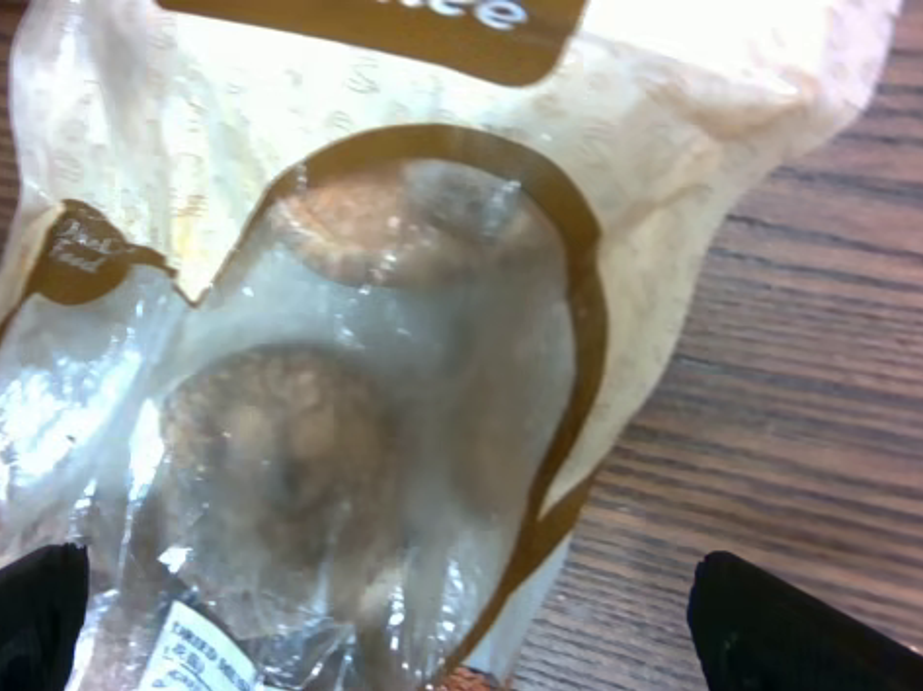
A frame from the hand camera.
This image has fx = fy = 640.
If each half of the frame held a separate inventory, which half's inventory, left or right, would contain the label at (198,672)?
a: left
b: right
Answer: a: left
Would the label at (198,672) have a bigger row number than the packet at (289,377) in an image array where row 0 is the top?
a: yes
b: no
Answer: a: yes
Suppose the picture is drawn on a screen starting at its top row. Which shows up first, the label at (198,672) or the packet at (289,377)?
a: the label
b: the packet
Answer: b: the packet
